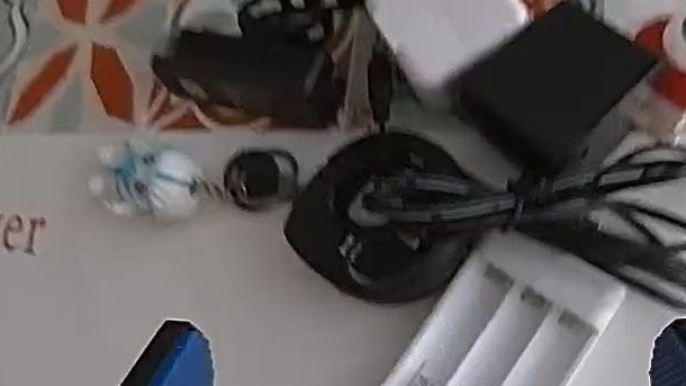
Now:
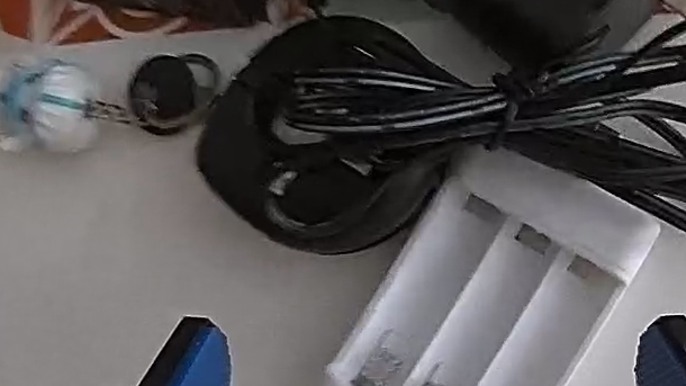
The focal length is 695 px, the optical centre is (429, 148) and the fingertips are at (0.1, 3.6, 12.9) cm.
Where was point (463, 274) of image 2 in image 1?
[481, 322]
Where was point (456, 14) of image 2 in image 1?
[481, 130]
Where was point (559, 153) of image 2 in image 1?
[553, 235]
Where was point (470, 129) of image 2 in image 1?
[491, 219]
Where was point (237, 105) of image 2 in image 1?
[321, 194]
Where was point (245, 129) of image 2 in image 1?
[328, 212]
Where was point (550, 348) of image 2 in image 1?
[543, 378]
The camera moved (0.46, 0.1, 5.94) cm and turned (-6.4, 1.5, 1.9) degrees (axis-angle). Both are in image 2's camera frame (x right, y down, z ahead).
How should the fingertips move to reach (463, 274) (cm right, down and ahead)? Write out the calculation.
Match in image 1: (481, 322)
Lens distortion: too large to triangulate
Estimated depth ≈ 15.6 cm
Right of the camera = (x − centre x) × depth / focal length = (463 − 429) × 15.6 / 695 = 0.8 cm
Down from the camera = (y − centre y) × depth / focal length = (274 − 148) × 15.6 / 695 = 2.8 cm
Offset = (right, down, depth) − fingertips = (0.8, 2.8, 15.6) − (0.1, 3.6, 12.9) = (0.7, -0.8, 2.7) cm
Would the fingertips close on that exact spot? no
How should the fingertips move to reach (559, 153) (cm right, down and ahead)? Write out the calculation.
Match in image 1: (553, 235)
Lens distortion: small
Without the rotation = (553, 235) rotated by (6.4, -1.5, -1.9) degrees = (535, 153)
Shift in x = 535 − 559 = -24 px
Pixels from centre = 535 − 429 = 106 px
Depth = (focal length × move right − pixels from centre × move ahead) / shift = (695 × 0.46 − 106 × 5.94) / (-24) = (319.7 − 629.64) / (-24) = -309.94 / (-24) = 12.9 cm
Right of the camera = (x − centre x) × depth / focal length = (559 − 429) × 12.9 / 695 = 2.4 cm
Down from the camera = (y − centre y) × depth / focal length = (153 − 148) × 12.9 / 695 = 0.1 cm
Offset = (right, down, depth) − fingertips = (2.4, 0.1, 12.9) − (0.1, 3.6, 12.9) = (2.3, -3.5, 0.0) cm
Would the fingertips close on that exact spot? no
